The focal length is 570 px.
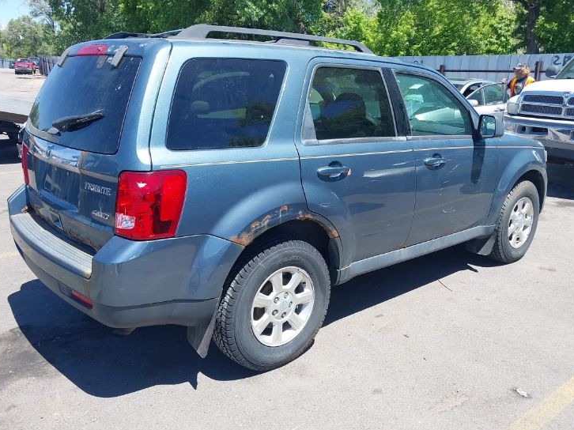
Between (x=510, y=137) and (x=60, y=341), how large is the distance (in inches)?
164

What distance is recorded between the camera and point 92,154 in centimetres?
308

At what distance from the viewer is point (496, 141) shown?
4.98 metres

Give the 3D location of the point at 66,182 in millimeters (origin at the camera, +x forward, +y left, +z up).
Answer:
(3355, 1299, 188)

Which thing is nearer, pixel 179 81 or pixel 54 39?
pixel 179 81

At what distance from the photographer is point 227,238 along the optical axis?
122 inches

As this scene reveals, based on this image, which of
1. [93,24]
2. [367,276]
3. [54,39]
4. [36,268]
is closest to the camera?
[36,268]

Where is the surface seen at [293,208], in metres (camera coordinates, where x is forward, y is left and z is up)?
(3.40, -0.04, 0.04)

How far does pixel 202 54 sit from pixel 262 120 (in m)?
0.52

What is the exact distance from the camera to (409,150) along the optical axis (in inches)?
164

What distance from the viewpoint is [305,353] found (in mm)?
3808

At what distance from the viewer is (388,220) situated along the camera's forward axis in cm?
406

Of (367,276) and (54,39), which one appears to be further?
(54,39)

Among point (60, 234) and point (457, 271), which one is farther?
point (457, 271)

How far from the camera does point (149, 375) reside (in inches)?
139

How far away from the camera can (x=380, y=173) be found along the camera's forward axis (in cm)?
393

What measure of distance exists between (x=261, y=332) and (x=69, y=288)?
1.13 metres

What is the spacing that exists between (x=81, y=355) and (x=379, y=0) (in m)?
27.6

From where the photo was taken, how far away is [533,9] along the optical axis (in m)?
24.0

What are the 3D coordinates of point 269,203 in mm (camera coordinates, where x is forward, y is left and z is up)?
(3270, 102, 66)

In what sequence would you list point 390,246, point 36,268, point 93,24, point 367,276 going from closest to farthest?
1. point 36,268
2. point 390,246
3. point 367,276
4. point 93,24

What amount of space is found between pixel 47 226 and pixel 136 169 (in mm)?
1191

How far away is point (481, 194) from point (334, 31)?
33.7 m
